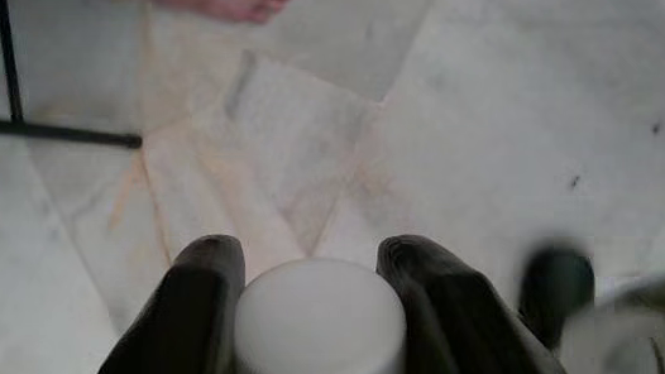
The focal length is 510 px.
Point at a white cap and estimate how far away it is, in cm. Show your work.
Position in the image: (319, 326)
Edge pixels: (235, 352), (403, 352)
Size in the image = 403 - 235 = 168 px
Physical size: about 2.5 cm
Depth = focal length * physical size / size in the image = 510 * 2.5 / 168 = 7.6 cm
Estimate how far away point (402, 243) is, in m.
0.091
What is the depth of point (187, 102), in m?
0.742
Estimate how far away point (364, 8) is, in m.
0.653
